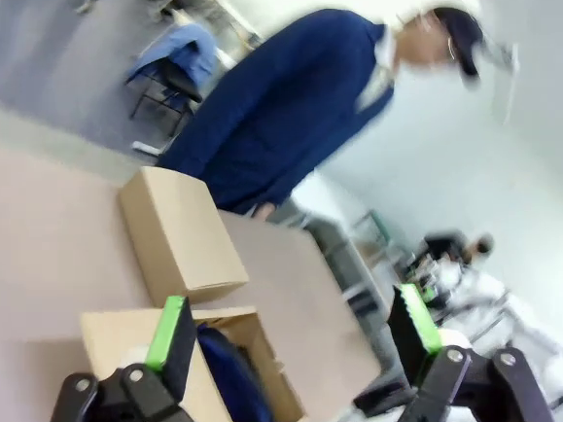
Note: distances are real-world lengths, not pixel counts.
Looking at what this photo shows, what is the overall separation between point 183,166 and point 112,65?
2.008 meters

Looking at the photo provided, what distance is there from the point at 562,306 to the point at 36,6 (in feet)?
16.304

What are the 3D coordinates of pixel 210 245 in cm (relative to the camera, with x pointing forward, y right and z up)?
(64.3, -13.1, -6.4)

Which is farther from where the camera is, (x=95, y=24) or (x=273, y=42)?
(x=95, y=24)

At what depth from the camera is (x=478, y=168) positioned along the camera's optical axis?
3298 mm

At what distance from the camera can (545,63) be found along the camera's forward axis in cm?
221.3

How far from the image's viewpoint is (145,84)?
250.2 centimetres

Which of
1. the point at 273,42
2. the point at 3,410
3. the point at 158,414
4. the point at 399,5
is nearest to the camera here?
the point at 158,414

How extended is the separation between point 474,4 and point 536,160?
1.702 metres

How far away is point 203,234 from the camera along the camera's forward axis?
645 millimetres

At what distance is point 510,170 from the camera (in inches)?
122.58

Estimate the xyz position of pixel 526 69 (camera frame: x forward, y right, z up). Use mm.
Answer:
(2530, 2286, 1306)

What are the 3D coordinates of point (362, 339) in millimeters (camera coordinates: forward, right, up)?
(1184, 290, -460)

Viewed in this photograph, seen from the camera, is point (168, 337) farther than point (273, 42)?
No

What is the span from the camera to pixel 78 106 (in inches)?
68.88

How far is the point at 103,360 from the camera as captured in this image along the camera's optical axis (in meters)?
0.318

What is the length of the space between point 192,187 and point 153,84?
7.501 ft

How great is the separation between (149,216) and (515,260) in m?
3.363

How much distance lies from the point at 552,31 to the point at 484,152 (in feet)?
5.286

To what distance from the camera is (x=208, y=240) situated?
649mm

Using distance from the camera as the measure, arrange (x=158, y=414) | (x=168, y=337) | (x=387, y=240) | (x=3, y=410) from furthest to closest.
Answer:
(x=387, y=240) → (x=3, y=410) → (x=168, y=337) → (x=158, y=414)

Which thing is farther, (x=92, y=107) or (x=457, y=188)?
(x=457, y=188)

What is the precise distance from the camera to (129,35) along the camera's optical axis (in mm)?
2709
